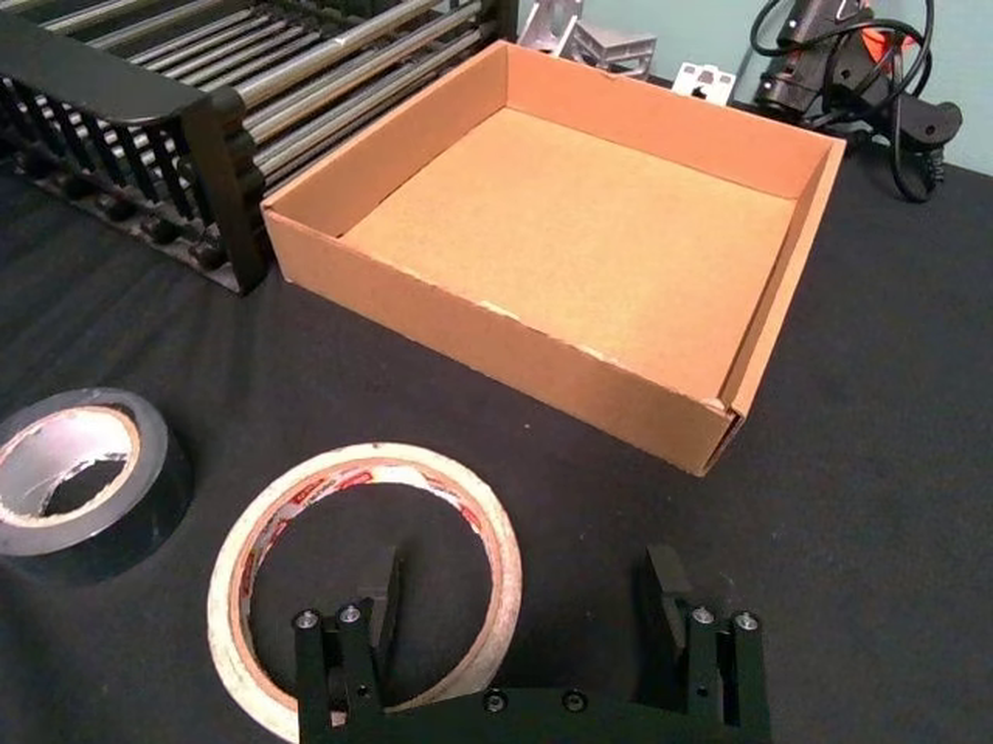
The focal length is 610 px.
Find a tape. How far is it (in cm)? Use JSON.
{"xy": [78, 430], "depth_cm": 20.1}
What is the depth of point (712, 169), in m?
0.344
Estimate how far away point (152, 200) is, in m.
0.276
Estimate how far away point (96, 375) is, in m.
0.239
